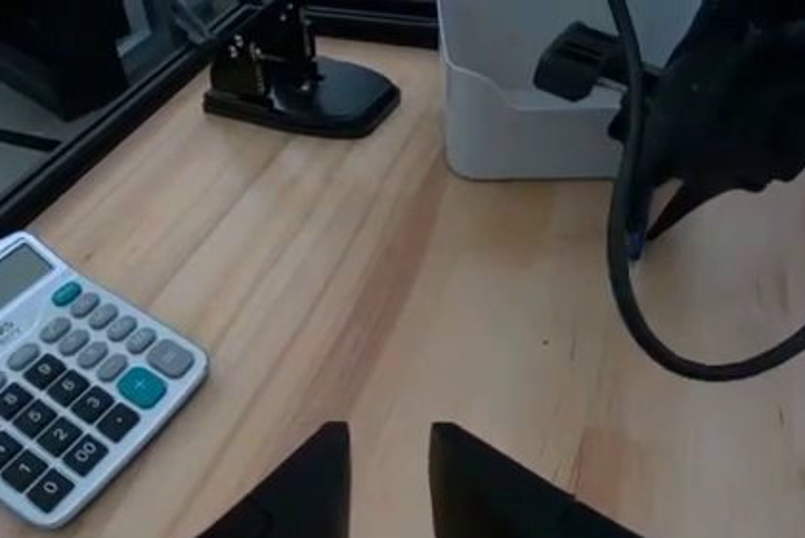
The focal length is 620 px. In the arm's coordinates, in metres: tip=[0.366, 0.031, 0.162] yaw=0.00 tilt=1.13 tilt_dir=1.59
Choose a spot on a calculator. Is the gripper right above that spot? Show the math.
Calculator: pixel (25, 370)
Spot straight below the gripper: below the image
Error right in the image ≈ -0.180 m
Error up in the image ≈ 0.153 m
Image right, in the arm's axes = (cos(yaw), sin(yaw)) = (cos(0.00), sin(0.00)) = (1.000, 0.000)
Image up, in the arm's axes = (-sin(yaw), cos(yaw)) = (0.000, 1.000)
Move = error right × image right + error up × image up = -0.180 × (1.000, 0.000) + 0.153 × (0.000, 1.000) = (-0.180, 0.153) m
Target = tip + move = (0.366, 0.031) + (-0.180, 0.153) = (0.186, 0.184) m
Distance to move = √((-0.180)² + 0.153²) = 0.236 m
Lined up (within 0.02 m)? 0.236 ≥ 0.02, so no
